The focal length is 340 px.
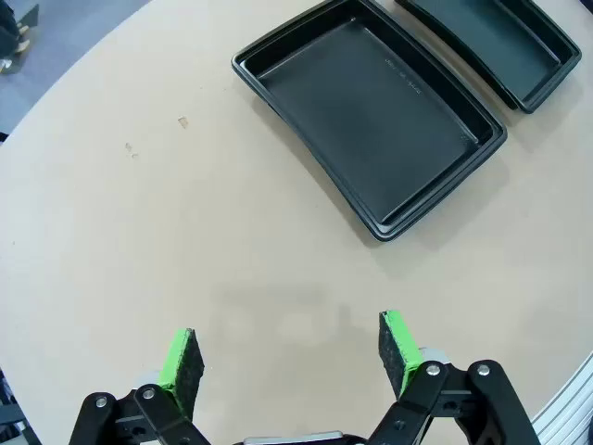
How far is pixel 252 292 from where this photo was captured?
25.1 centimetres

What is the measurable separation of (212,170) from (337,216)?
10.8 centimetres

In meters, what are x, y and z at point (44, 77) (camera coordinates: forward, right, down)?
(1.385, -1.420, -0.846)

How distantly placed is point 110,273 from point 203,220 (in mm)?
101

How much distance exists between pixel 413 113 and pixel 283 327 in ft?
0.66

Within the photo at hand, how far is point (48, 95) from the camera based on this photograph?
305mm

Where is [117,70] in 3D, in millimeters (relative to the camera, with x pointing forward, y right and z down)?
(297, -190, -166)

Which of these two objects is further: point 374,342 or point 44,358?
point 44,358

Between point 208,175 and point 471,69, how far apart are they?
0.849 ft

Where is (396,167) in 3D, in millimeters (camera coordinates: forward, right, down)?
(252, 79, -46)

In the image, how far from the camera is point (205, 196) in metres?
0.27

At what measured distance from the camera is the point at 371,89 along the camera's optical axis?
0.26m

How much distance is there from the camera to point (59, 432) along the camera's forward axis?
9.62 inches

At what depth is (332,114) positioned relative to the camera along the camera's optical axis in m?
0.26

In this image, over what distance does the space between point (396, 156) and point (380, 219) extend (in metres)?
0.05

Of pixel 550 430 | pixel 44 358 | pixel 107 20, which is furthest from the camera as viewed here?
pixel 107 20

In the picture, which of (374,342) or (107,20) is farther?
(107,20)

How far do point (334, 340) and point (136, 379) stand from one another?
0.17 meters

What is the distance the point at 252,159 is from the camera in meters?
0.27

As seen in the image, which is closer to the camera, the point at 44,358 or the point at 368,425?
the point at 368,425

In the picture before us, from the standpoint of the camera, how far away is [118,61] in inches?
11.79

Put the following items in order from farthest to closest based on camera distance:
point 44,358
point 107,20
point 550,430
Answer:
point 107,20
point 44,358
point 550,430

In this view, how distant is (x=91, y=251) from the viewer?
0.881ft
